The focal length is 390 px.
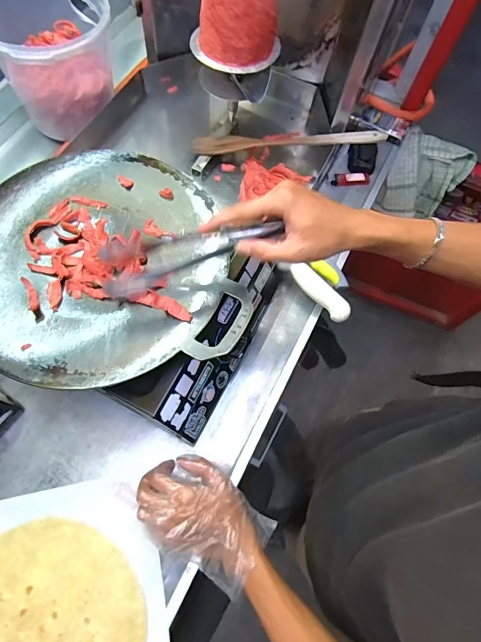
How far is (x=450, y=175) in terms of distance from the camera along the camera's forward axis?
0.843 meters

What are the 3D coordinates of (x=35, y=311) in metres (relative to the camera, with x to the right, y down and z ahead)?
(-0.246, -0.011, 0.452)

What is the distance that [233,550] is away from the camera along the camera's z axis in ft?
1.492

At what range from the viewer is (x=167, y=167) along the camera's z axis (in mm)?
534

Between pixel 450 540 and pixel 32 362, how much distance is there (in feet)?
1.374

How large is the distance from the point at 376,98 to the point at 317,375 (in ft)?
3.478

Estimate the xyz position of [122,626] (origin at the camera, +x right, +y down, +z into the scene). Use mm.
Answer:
(-142, 367, 466)

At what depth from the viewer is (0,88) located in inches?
29.58

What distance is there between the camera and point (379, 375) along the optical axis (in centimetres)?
155.2

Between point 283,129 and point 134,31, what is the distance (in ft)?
1.377

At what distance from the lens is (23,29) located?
66.3 centimetres

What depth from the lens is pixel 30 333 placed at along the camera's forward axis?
0.439m

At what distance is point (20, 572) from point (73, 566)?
6.5 cm

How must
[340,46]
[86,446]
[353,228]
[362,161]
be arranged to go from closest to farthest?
[353,228], [86,446], [340,46], [362,161]

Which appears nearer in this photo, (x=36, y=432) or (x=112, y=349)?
(x=112, y=349)

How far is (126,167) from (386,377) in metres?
1.319

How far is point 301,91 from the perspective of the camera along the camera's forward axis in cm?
75.1

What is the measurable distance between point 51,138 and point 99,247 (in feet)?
1.282

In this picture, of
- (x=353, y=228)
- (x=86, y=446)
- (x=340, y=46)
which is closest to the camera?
(x=353, y=228)

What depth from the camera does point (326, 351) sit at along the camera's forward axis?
63.26 inches

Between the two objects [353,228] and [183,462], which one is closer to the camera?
[353,228]

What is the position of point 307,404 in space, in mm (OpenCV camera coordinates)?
(272, 340, 1592)

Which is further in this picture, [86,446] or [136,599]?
[86,446]
